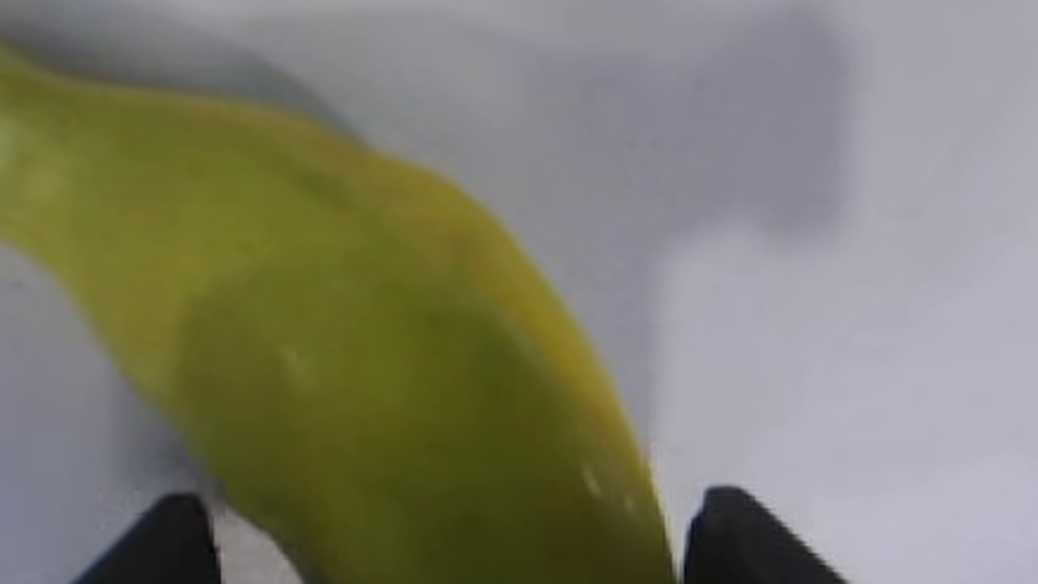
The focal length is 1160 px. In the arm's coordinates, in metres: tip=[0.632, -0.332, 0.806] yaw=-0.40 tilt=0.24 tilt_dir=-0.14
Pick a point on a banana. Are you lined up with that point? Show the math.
Banana: at (409, 471)
Where the gripper would land: (446, 524)
Offset right in the picture ≈ -0.009 m
Offset up in the picture ≈ 0.020 m
Picture right, in the arm's axes = (cos(yaw), sin(yaw)) = (cos(-0.40), sin(-0.40)) = (0.921, -0.389)
Picture up, in the arm's axes = (-sin(yaw), cos(yaw)) = (0.389, 0.921)
Move = offset right × picture right + offset up × picture up = -0.009 × (0.921, -0.389) + 0.020 × (0.389, 0.921) = (-0.001, 0.022) m
Target = tip + move = (0.632, -0.332) + (-0.001, 0.022) = (0.631, -0.310) m
Length of the move = √((-0.001)² + 0.022²) = 0.022 m
Lined up (within 0.02 m)? 0.022 ≥ 0.02, so no
